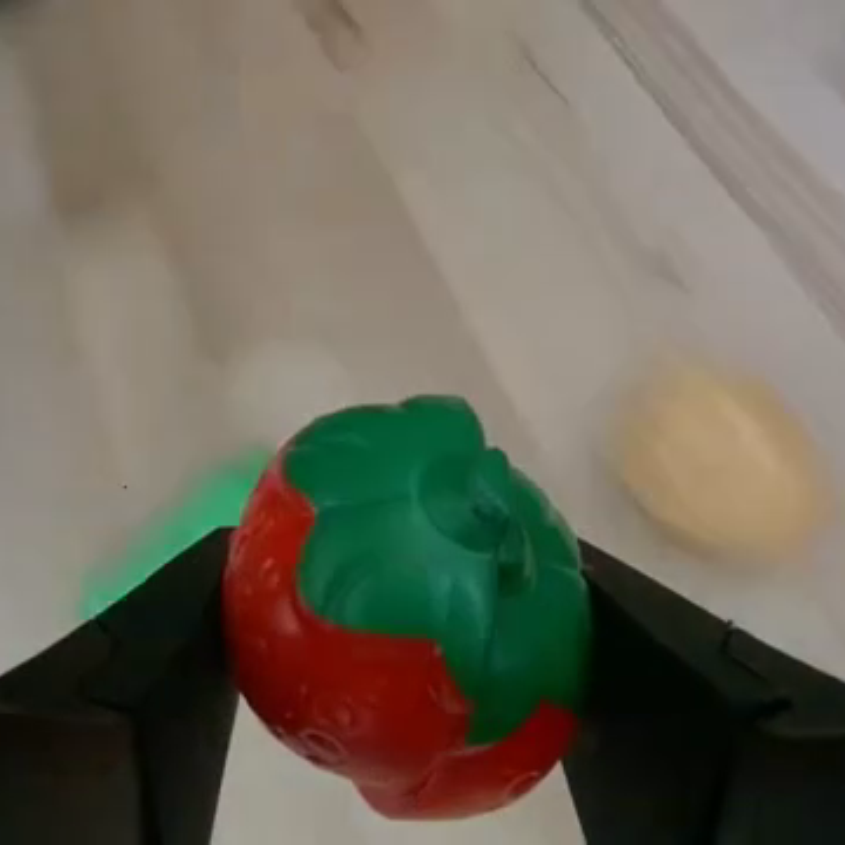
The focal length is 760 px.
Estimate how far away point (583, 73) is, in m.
0.281
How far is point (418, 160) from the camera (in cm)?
29.1
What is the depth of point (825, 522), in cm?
20.7
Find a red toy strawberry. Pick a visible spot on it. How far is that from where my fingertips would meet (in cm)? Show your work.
Where the fingertips would meet: at (392, 563), depth ≈ 11.0 cm
Red toy strawberry: at (407, 616), depth ≈ 7.1 cm
Forward = object depth - fingertip depth = 7.1 - 11.0 = -3.9 cm
Right of the fingertips ≈ -0.2 cm
Down from the fingertips ≈ -0.2 cm
Distance = sqrt(forward^2 + right^2 + down^2) = sqrt((-3.9)^2 + (-0.2)^2 + (-0.2)^2) = 3.9 cm
